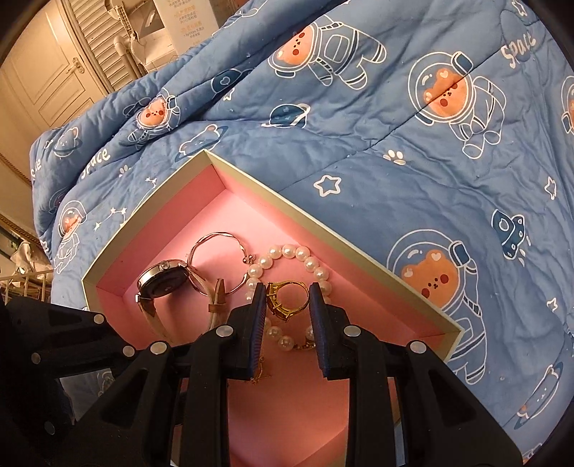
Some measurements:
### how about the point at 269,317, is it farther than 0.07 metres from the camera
yep

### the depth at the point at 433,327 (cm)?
About 8.6 centimetres from the camera.

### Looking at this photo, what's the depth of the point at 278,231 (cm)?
Approximately 16.0 centimetres.

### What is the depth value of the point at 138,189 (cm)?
It's about 20.6 centimetres away.

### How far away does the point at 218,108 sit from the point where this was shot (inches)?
9.1 inches.

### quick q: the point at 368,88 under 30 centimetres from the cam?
yep

